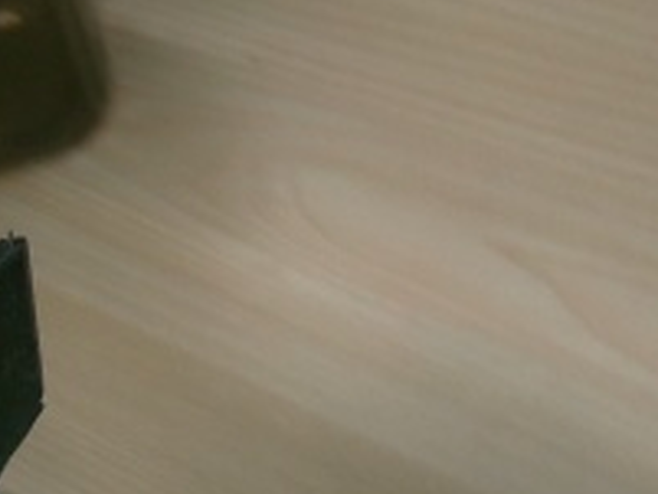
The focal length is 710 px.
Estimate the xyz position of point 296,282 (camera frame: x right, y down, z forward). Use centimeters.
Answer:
(-1.0, 1.1, 21.4)

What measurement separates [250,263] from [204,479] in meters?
0.065

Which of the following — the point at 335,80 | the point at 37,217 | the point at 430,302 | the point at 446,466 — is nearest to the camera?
the point at 446,466

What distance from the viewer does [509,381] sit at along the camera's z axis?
197 mm

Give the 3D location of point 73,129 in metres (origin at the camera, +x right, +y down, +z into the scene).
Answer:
(-0.091, -0.042, 0.249)

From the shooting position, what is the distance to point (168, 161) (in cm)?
24.0

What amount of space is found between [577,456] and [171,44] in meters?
0.200

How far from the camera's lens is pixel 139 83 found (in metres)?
0.260

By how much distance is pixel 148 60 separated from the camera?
266 mm

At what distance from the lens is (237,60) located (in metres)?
0.264

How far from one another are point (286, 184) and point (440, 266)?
57 millimetres

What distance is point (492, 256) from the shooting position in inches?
8.54

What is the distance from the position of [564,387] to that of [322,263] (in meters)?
0.077

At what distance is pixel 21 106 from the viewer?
0.254 metres

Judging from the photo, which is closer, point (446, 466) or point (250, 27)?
point (446, 466)

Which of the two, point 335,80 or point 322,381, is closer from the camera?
point 322,381

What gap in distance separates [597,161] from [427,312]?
0.262 feet

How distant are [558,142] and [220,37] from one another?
0.430ft

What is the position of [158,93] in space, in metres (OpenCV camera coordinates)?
(-0.062, -0.056, 0.257)

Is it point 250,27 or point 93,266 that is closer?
point 93,266

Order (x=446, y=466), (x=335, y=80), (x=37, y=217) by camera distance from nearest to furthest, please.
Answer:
(x=446, y=466), (x=37, y=217), (x=335, y=80)

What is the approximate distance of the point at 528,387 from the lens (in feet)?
0.641

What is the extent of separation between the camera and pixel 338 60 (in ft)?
0.861
